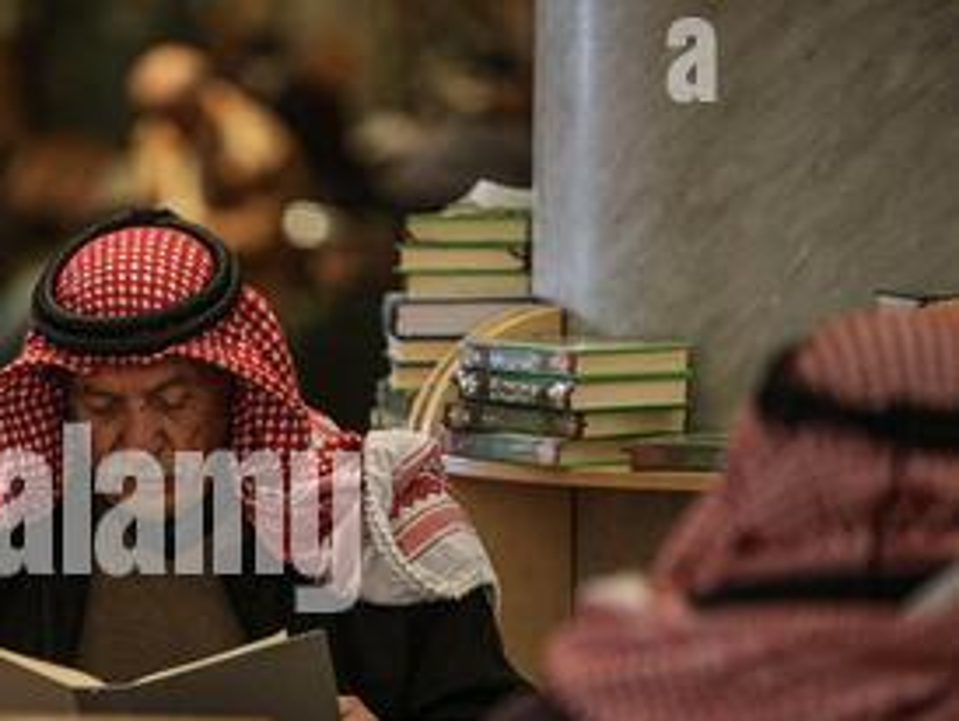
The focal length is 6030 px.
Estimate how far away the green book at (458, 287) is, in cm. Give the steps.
Opposite edges: (403, 287), (530, 286)
Real size ~ 24.9 cm
Size in pixels = sqrt((530 - 403)**2 + (287 - 286)**2) = 127 px
Distance = focal length * real size / size in pixels = 6030 * 24.9 / 127 = 1182.3 cm
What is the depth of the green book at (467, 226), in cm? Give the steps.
Opposite edges: (404, 227), (532, 227)
Real size ~ 25.0 cm
Size in pixels = 532 - 404 = 128 px
Distance = focal length * real size / size in pixels = 6030 * 25.0 / 128 = 1177.7 cm
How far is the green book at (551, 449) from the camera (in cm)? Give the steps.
Opposite edges: (445, 445), (629, 455)
Real size ~ 33.1 cm
Size in pixels = sqrt((629 - 445)**2 + (455 - 445)**2) = 184 px
Distance = focal length * real size / size in pixels = 6030 * 33.1 / 184 = 1084.7 cm
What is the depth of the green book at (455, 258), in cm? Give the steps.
Opposite edges: (397, 258), (528, 258)
Real size ~ 25.5 cm
Size in pixels = 528 - 397 = 131 px
Distance = focal length * real size / size in pixels = 6030 * 25.5 / 131 = 1173.8 cm
